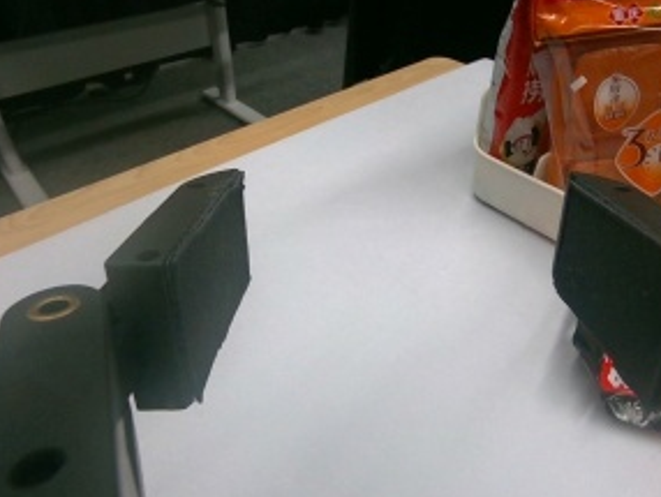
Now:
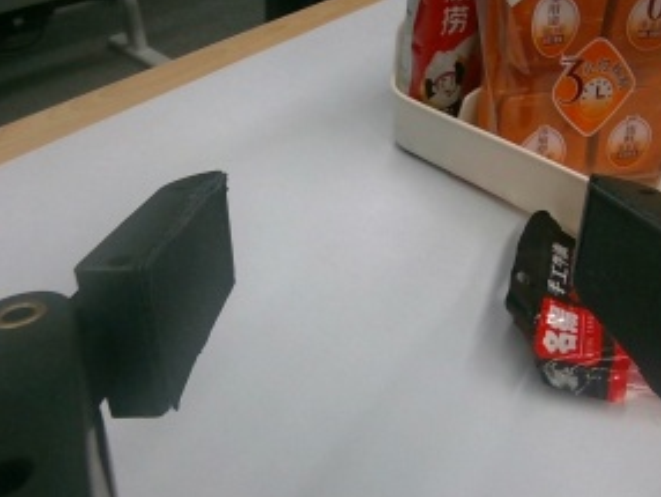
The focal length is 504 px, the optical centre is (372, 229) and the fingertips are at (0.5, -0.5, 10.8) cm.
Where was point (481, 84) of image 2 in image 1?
[550, 150]
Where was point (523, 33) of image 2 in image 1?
[586, 112]
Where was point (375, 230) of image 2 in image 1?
[454, 269]
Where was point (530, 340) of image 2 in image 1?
[596, 376]
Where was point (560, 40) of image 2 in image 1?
[621, 115]
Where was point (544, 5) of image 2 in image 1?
[605, 87]
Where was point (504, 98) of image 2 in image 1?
[572, 163]
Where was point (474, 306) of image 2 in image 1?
[546, 342]
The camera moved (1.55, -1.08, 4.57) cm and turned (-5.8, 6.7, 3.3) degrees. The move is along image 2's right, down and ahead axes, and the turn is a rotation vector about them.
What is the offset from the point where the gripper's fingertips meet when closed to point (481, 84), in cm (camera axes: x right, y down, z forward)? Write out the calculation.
In image 1: (550, 150)
Lens distortion: small
Without the rotation = (550, 150) rotated by (5.8, -6.7, -3.3) degrees = (483, 92)
Disparity in y = 92 − 84 = 8 px, too small to triangulate
Depth by eye ≈ 32.8 cm
Right of the camera = (x − centre x) × depth ÷ focal length = (481 − 372) × 32.8 ÷ 504 = 7.1 cm
Down from the camera = (y − centre y) × depth ÷ focal length = (84 − 229) × 32.8 ÷ 504 = -9.4 cm
From the fingertips = (right, down, depth) − fingertips = (7.1, -9.4, 32.8) − (0.5, -0.5, 10.8) = (6.6, -8.9, 22.0) cm
Between the fingers? no
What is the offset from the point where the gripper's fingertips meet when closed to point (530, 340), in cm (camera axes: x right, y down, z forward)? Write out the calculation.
In image 1: (596, 376)
Lens distortion: small
Without the rotation = (596, 376) rotated by (5.8, -6.7, -3.3) degrees = (531, 306)
Disparity in y = 306 − 340 = -34 px
Pixels from centre = 306 − 229 = 77 px
Depth = (focal length × move down − pixels from centre × move ahead) ÷ disparity = (504 × (-1.08) − 77 × 4.57) ÷ (-34) = (-544.32 − 351.89) ÷ (-34) = -896.21 ÷ (-34) = 26.4 cm
Right of the camera = (x − centre x) × depth ÷ focal length = (530 − 372) × 26.4 ÷ 504 = 8.3 cm
Down from the camera = (y − centre y) × depth ÷ focal length = (340 − 229) × 26.4 ÷ 504 = 5.8 cm
From the fingertips = (right, down, depth) − fingertips = (8.3, 5.8, 26.4) − (0.5, -0.5, 10.8) = (7.8, 6.3, 15.6) cm
Between the fingers? no
